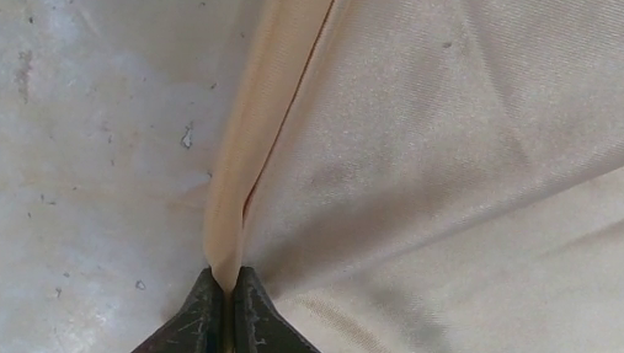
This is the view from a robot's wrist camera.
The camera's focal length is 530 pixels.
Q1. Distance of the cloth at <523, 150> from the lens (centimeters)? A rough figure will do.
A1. Estimated at 15 centimeters.

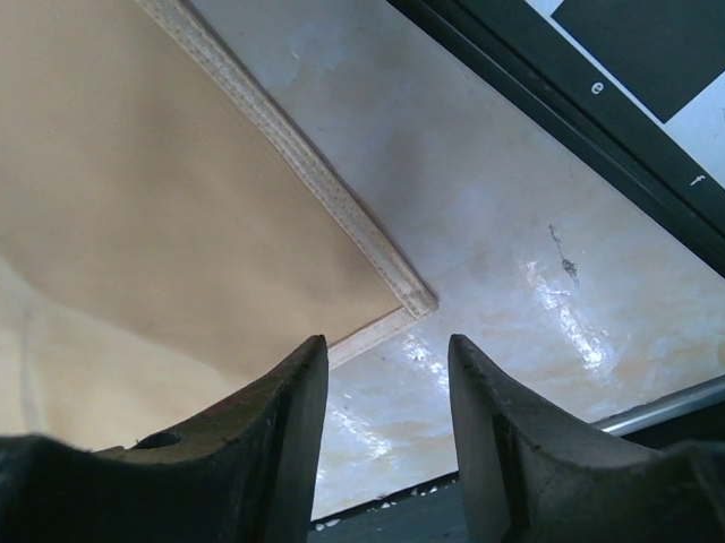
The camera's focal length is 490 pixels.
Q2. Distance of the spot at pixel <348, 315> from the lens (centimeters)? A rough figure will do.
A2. Estimated at 17 centimeters.

